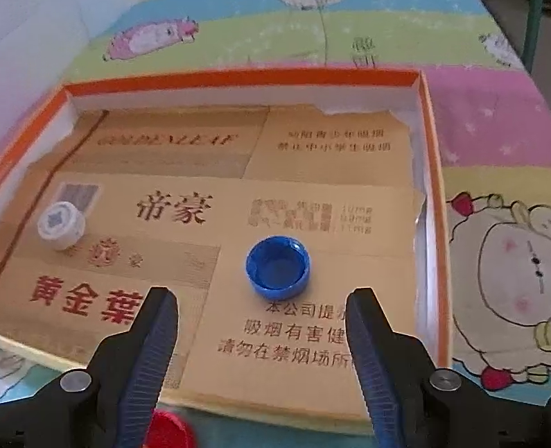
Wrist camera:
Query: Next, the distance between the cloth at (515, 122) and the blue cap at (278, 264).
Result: about 20.7 cm
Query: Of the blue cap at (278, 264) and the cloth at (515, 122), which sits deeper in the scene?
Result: the cloth
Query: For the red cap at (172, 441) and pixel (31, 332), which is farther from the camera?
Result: pixel (31, 332)
